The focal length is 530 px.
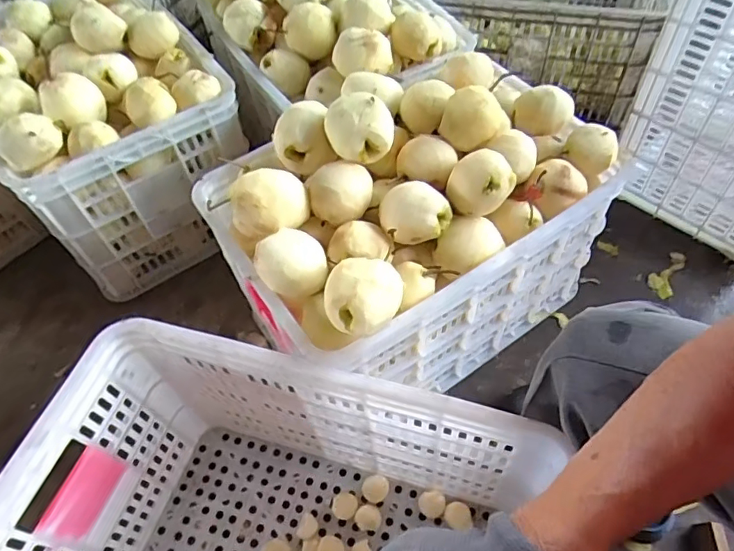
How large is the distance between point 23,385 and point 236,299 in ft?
1.210

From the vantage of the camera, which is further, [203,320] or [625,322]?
[203,320]

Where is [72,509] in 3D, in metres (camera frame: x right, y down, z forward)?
(-0.320, 0.255, 0.601)

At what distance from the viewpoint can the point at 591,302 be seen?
939mm

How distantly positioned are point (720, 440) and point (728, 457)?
17 mm

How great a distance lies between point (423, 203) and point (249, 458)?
470mm

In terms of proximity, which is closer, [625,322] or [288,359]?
[625,322]

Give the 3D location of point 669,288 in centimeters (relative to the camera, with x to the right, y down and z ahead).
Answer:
(54.4, 2.3, 91.7)

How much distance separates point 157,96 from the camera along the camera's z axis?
826mm

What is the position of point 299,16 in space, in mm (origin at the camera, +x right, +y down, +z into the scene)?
(-105, -406, 839)

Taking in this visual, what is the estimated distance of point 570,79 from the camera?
1.103 metres

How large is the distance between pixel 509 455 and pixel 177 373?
414 millimetres

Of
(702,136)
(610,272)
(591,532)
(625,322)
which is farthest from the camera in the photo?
(610,272)

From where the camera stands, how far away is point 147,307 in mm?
991

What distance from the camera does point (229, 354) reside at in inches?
22.92

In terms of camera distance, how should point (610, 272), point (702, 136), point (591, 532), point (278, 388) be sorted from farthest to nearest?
point (610, 272), point (702, 136), point (278, 388), point (591, 532)

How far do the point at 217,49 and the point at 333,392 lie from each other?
0.795m

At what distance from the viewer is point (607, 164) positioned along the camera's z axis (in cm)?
68.9

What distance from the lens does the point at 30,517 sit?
0.554 metres

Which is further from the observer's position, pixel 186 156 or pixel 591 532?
pixel 186 156

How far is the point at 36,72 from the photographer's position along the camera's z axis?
0.970 metres

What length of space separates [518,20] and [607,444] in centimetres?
101.7

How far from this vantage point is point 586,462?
307 mm
